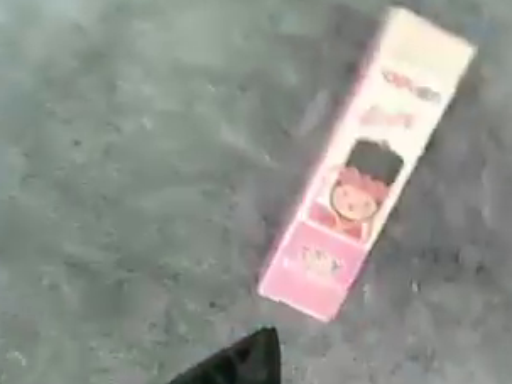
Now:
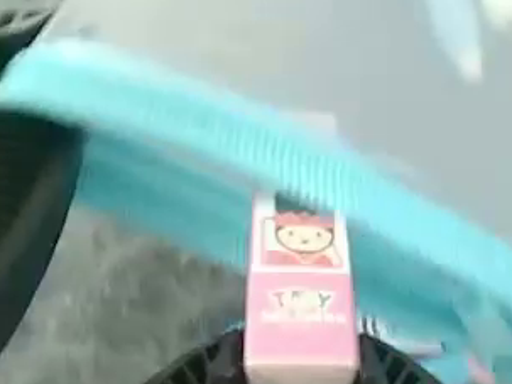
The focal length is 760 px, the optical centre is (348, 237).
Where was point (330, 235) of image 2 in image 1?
moved
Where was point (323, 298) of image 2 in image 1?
moved
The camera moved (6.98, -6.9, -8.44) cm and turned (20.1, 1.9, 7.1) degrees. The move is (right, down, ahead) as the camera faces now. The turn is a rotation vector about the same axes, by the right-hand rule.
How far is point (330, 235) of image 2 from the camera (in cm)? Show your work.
In image 1: it moved, so can't triangulate
Estimated depth ~ 13.0 cm
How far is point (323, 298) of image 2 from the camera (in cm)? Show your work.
In image 1: it moved, so can't triangulate
Estimated depth ~ 11.9 cm
